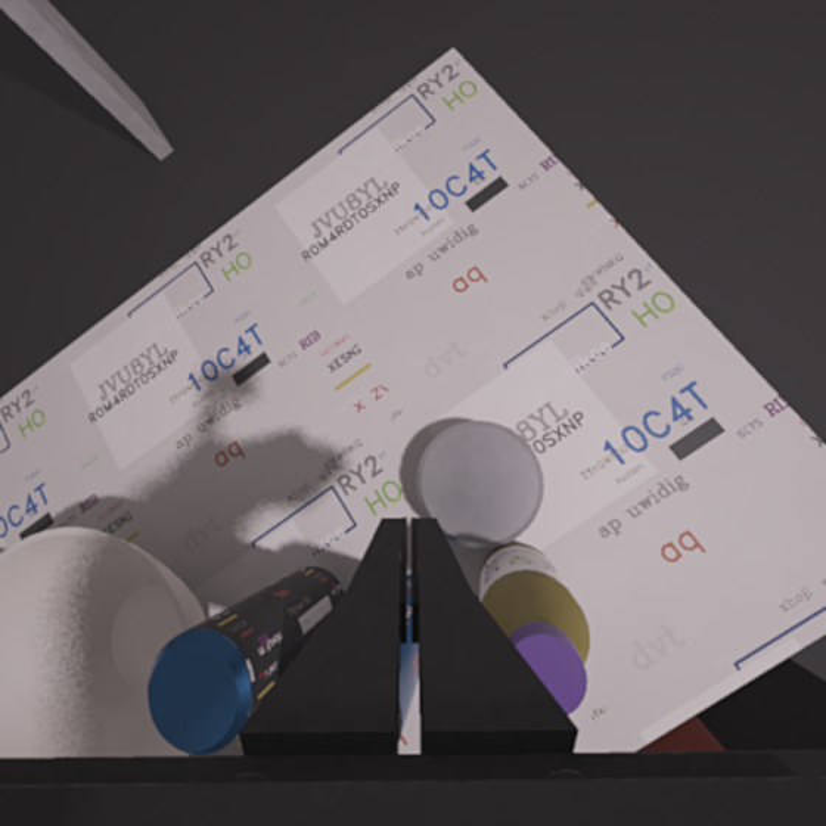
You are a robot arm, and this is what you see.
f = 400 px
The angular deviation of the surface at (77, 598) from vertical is 36°.
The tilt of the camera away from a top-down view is 13°.
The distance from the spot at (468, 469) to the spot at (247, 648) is 15.8 centimetres.
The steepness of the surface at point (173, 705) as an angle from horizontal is 0°.
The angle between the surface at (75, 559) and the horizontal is 57°.
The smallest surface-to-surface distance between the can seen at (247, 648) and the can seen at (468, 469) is 8.8 centimetres.
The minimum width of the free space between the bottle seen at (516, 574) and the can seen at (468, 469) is 0.5 centimetres.
